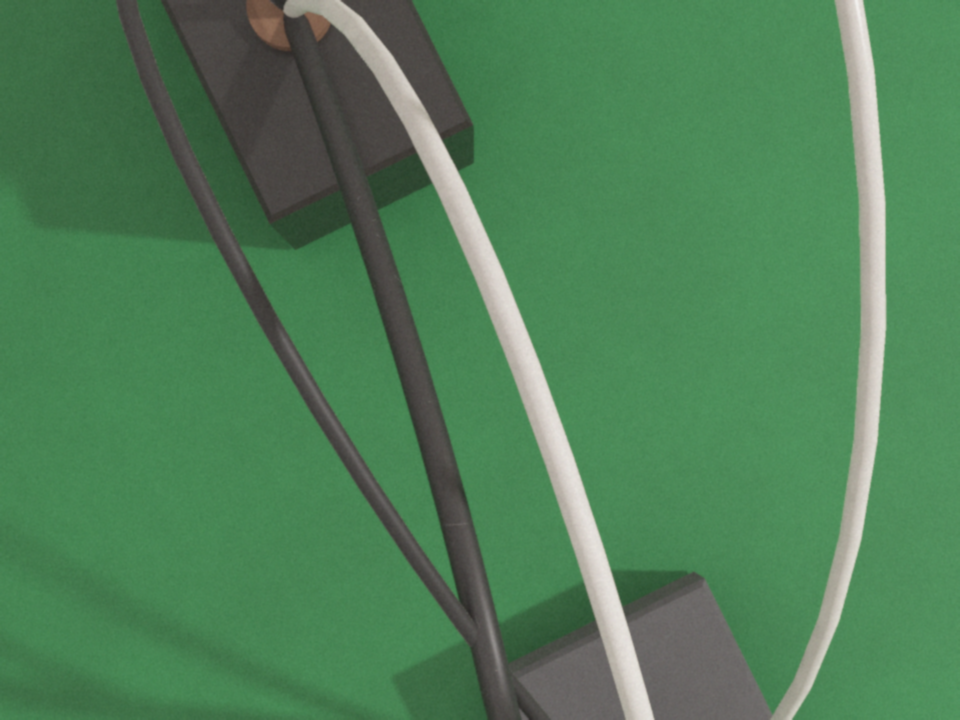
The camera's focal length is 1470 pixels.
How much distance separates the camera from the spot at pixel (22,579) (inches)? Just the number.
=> 21.0
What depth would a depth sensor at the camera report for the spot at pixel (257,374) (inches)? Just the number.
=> 21.2
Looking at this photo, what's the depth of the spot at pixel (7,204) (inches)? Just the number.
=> 21.3
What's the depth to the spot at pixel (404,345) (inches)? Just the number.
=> 15.9
